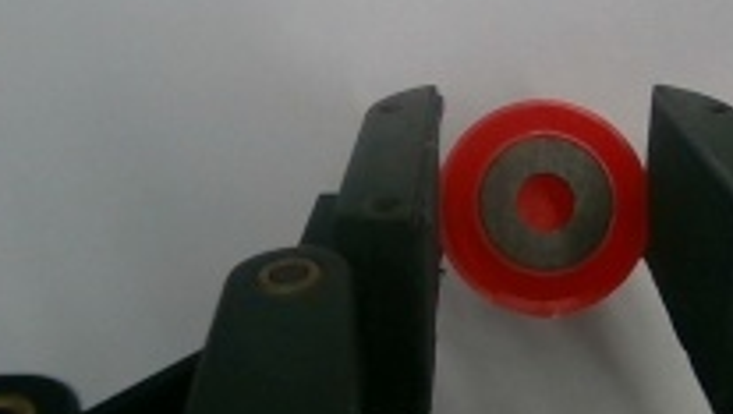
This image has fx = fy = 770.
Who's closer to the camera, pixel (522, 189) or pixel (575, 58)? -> Pixel (522, 189).
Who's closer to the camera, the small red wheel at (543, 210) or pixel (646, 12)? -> The small red wheel at (543, 210).
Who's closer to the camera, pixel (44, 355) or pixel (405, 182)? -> Pixel (405, 182).
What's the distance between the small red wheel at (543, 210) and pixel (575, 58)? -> 6.0 cm.
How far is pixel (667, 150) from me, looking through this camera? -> 8.4 cm.
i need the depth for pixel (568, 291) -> 8.6 cm.
